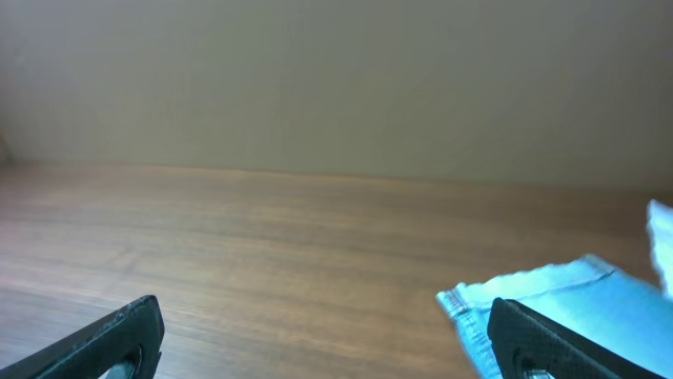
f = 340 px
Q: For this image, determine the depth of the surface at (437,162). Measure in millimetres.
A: ~599 mm
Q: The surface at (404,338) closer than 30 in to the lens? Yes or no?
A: Yes
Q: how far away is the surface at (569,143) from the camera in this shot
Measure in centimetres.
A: ~53.5 cm
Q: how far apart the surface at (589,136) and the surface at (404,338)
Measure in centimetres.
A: ~45.0 cm
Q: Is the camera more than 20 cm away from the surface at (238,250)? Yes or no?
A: Yes
